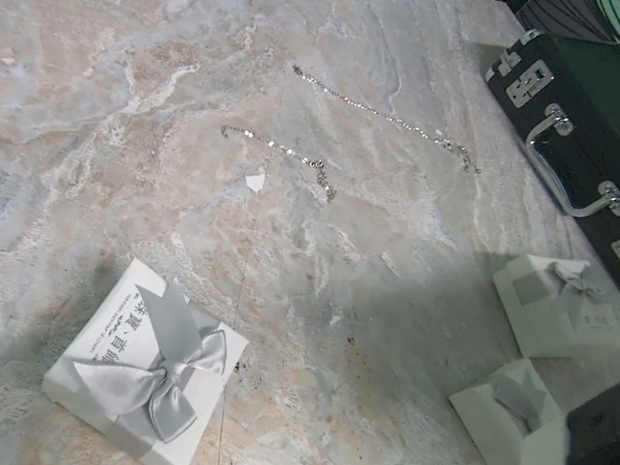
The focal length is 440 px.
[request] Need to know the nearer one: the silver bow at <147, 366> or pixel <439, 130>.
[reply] silver bow at <147, 366>
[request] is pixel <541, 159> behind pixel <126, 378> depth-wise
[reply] Yep
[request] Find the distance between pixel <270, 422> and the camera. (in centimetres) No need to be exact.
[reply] 25
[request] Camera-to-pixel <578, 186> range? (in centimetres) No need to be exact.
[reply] 55
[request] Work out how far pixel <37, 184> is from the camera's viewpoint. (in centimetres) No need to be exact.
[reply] 24
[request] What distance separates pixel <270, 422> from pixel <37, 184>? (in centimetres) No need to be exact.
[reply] 19
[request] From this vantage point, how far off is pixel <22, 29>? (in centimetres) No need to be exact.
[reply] 29
